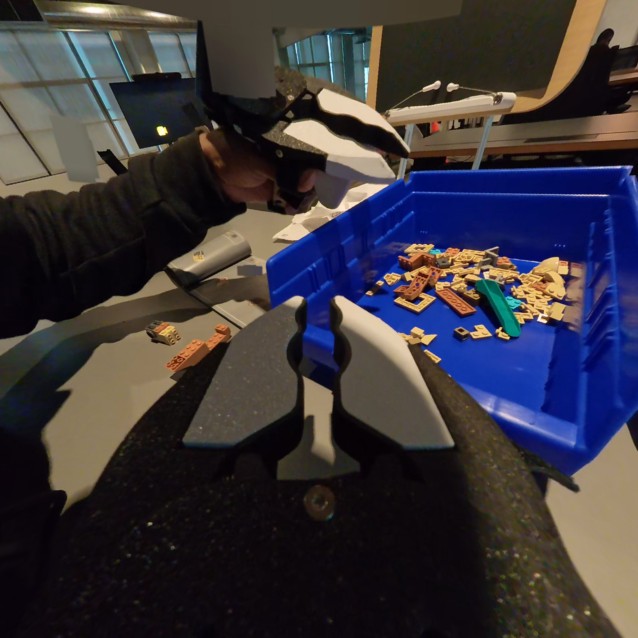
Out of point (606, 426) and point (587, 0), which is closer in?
Point (606, 426).
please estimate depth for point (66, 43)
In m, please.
4.751m.
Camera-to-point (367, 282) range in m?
0.325m.
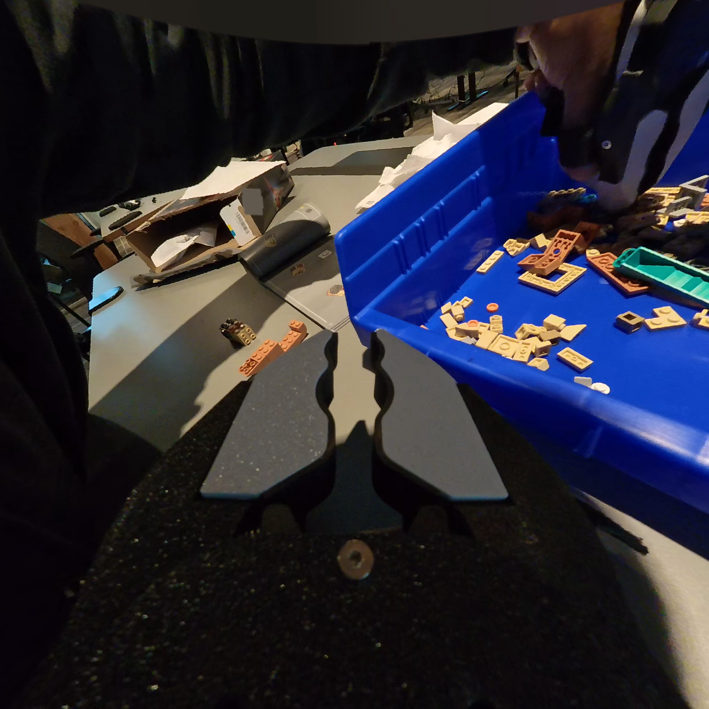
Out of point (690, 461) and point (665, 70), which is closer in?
Point (690, 461).
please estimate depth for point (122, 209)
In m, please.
2.068m.
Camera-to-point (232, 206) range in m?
0.494m.
